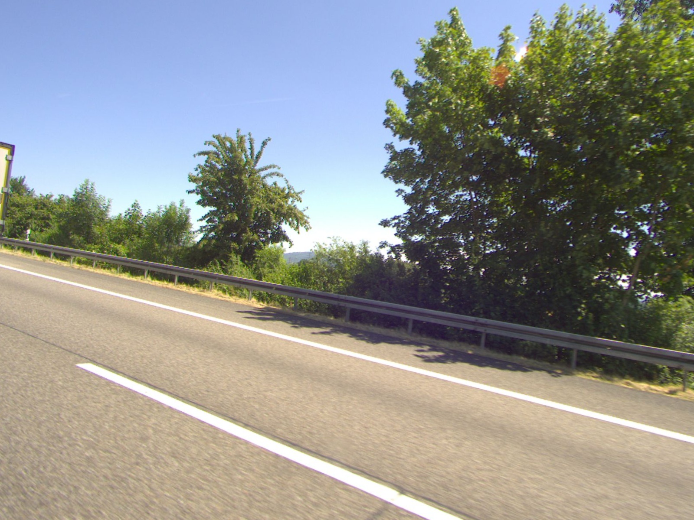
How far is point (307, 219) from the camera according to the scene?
22.8 meters

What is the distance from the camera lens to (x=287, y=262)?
19.6 metres

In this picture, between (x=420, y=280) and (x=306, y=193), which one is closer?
(x=420, y=280)

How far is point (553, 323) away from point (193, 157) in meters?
16.1

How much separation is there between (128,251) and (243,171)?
22.1ft

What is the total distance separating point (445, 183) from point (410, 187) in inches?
79.0

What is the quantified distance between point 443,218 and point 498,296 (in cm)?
348

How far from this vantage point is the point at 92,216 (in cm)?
2646

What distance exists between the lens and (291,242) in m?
21.4

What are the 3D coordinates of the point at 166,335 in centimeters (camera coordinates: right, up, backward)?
(-306, -124, -748)

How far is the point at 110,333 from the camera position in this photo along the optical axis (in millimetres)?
7030

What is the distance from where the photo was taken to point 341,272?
16.7m

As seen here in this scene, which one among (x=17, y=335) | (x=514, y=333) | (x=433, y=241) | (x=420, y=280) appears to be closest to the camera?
(x=17, y=335)

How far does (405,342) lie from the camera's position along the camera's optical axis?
991 cm

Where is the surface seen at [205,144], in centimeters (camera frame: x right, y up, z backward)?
(-602, 478, -1893)

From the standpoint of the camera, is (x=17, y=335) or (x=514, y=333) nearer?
(x=17, y=335)

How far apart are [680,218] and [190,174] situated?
19.4m

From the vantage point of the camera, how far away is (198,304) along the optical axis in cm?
1230

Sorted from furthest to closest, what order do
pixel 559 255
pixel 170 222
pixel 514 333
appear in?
pixel 170 222
pixel 559 255
pixel 514 333

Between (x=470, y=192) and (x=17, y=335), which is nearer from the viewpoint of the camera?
(x=17, y=335)

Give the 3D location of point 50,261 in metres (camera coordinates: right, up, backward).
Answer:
(-14.16, -0.12, -21.60)

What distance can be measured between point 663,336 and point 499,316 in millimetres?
3889

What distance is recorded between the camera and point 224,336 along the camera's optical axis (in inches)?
317
